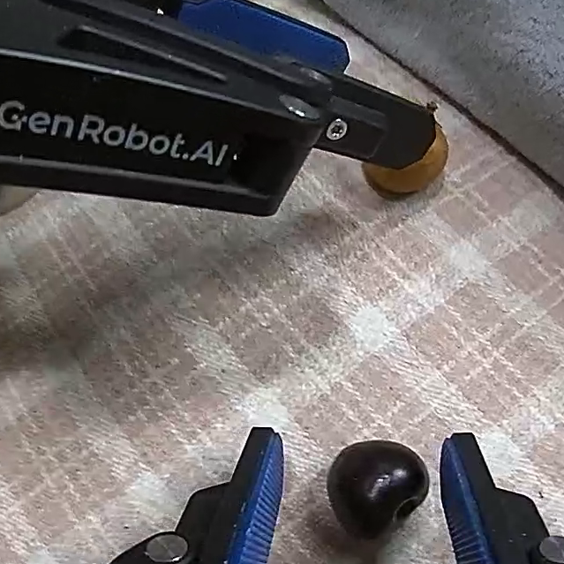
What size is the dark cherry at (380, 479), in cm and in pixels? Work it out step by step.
Actual span ≈ 2.4 cm
Opposite edges: (333, 512), (417, 454)
Apparent span = √((417 − 333)² + (512 − 454)²) = 102 px
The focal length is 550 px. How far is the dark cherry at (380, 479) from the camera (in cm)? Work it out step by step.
Distance = focal length × actual span / apparent span = 550 × 2.4 / 102 = 12.9 cm
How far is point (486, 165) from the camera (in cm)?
18.2
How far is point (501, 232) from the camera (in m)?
0.17
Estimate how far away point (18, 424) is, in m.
0.13
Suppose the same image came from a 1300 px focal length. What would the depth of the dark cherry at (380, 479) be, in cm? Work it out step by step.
Distance = focal length × actual span / apparent span = 1300 × 2.4 / 102 = 30.6 cm
